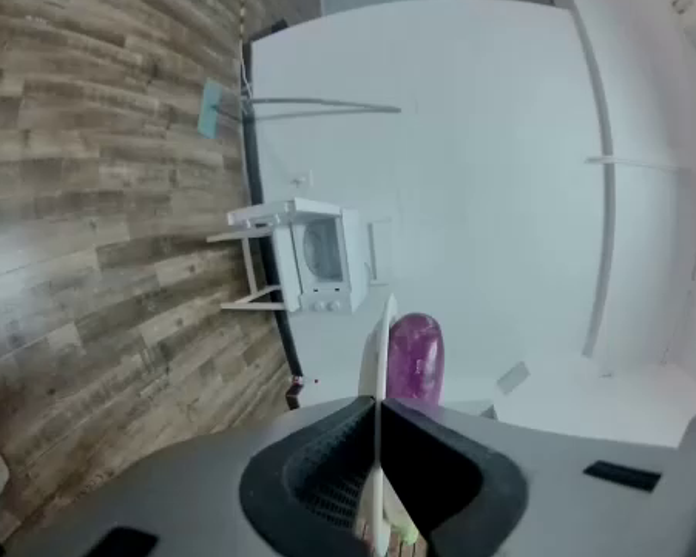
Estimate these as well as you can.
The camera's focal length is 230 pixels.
Range to the surface at (x=182, y=138)? No need to be exact. 87 cm
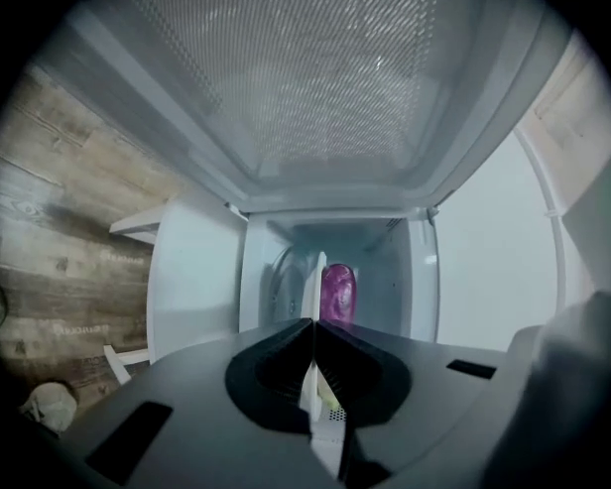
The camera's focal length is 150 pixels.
Range to the surface at (x=266, y=138)? No need to be exact. 9 cm
